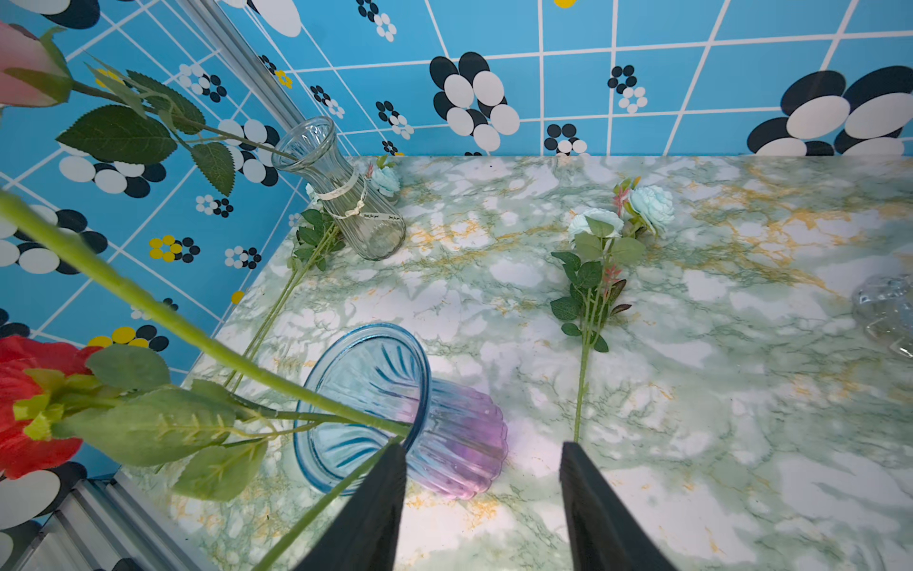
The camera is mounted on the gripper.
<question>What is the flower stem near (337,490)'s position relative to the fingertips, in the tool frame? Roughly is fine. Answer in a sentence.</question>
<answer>Reaching the flower stem near (337,490) means the fingers travel 8 cm to the left, 9 cm down and 5 cm forward.</answer>
